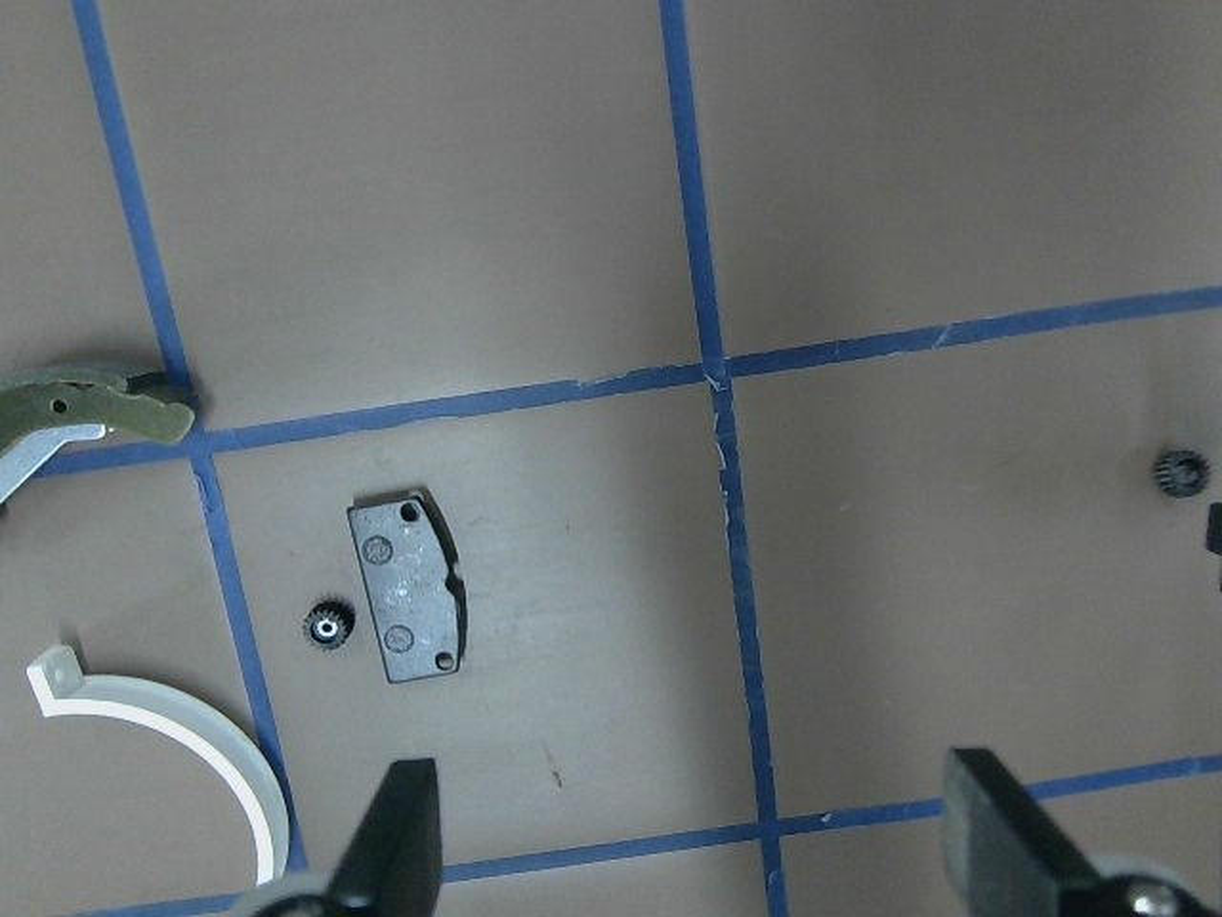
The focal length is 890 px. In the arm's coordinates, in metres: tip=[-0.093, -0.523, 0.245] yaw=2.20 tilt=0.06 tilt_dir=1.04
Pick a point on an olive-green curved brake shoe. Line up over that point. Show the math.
Olive-green curved brake shoe: at (62, 405)
Where the gripper would land: (633, 494)
Offset right in the image ≈ -0.249 m
Offset up in the image ≈ 0.051 m
Image right, in the arm's axes = (cos(yaw), sin(yaw)) = (cos(2.20), sin(2.20)) = (-0.589, 0.808)
Image up, in the arm's axes = (-sin(yaw), cos(yaw)) = (-0.808, -0.589)
Move = offset right × image right + offset up × image up = -0.249 × (-0.589, 0.808) + 0.051 × (-0.808, -0.589) = (0.105, -0.231) m
New position = tip + move = (-0.093, -0.523) + (0.105, -0.231) = (0.012, -0.754) m
Distance to move = √(0.105² + (-0.231)²) = 0.254 m
Lined up already (within 0.02 m)? 0.254 ≥ 0.02, so no
